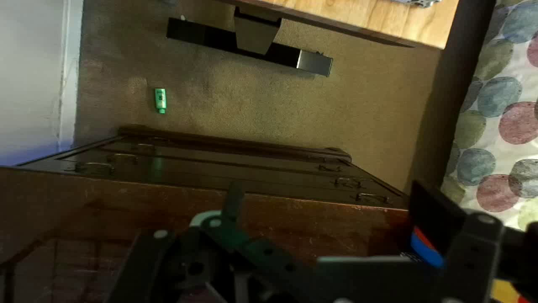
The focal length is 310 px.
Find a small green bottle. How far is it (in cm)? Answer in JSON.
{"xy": [159, 91], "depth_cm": 122.2}
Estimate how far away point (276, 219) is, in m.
0.553
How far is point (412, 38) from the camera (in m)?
0.491
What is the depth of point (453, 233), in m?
0.124
